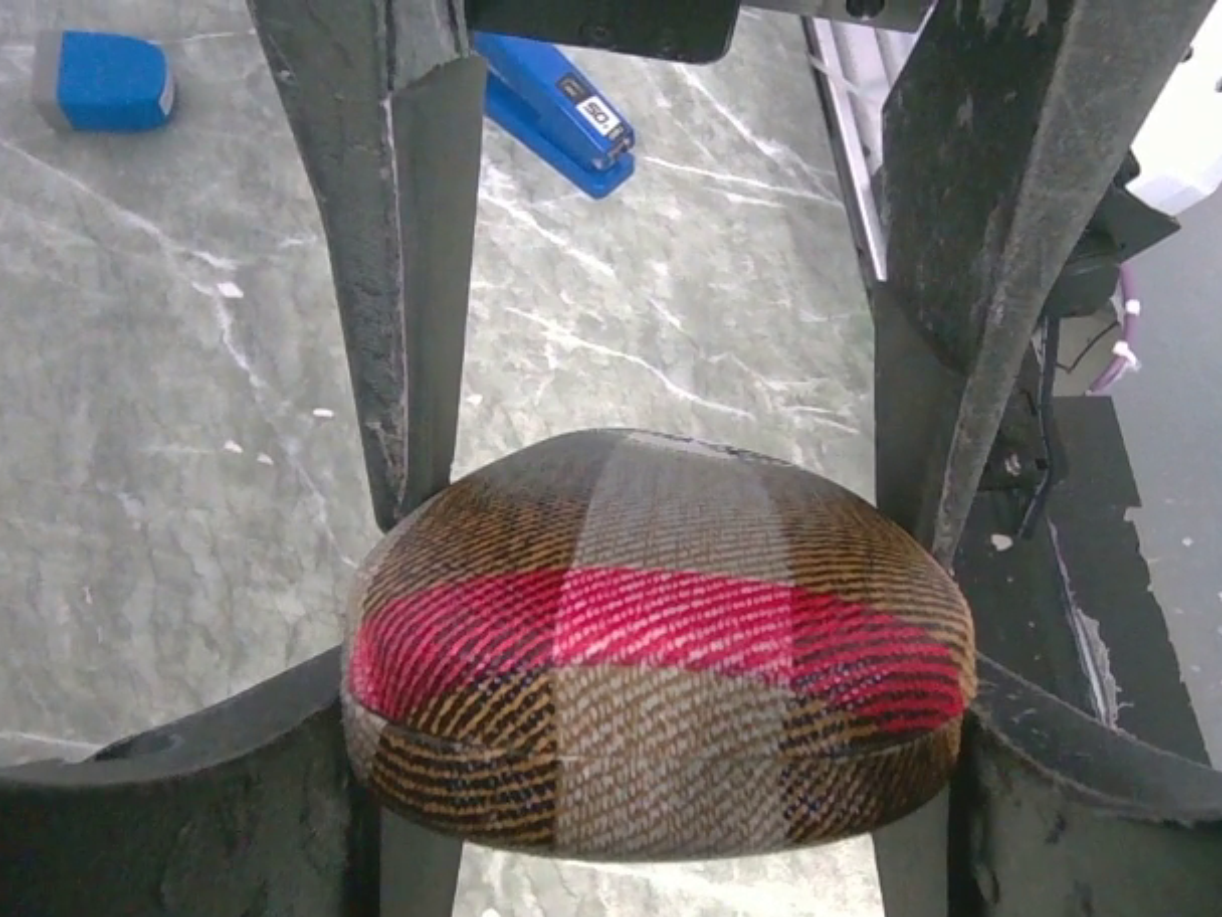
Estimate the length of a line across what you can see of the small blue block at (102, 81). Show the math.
Actual span ≈ 6.8 cm
Edge pixels: (33, 81), (171, 81)
Apparent span = 171 - 33 = 138 px
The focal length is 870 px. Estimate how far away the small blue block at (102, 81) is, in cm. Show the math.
Distance = focal length × actual span / apparent span = 870 × 6.8 / 138 = 42.9 cm
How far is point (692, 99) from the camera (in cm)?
49.9
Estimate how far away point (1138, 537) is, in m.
0.46
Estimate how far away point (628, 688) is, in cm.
6.5
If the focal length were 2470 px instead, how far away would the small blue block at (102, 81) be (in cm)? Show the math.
Distance = focal length × actual span / apparent span = 2470 × 6.8 / 138 = 121.7 cm
